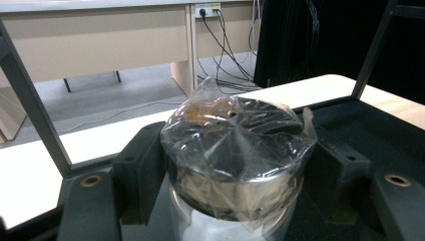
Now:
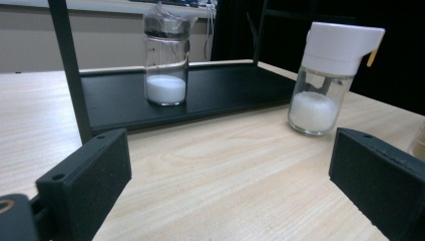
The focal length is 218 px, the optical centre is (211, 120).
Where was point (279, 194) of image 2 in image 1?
out of view
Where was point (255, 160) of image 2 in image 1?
out of view
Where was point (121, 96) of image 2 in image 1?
out of view
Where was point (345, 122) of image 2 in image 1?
out of view
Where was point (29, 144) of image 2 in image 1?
out of view
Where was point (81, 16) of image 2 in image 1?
[114, 15]
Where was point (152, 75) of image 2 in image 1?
out of view
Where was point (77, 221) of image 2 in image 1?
on the gripper
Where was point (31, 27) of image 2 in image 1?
[67, 33]
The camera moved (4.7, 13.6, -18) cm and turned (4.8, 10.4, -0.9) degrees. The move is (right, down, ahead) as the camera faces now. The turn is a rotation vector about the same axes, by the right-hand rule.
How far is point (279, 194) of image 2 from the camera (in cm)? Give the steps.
In image 1: out of view, so can't triangulate
Depth by eye: about 18.1 cm
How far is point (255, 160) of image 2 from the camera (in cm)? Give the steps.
In image 1: out of view, so can't triangulate
Depth by eye: about 22.0 cm
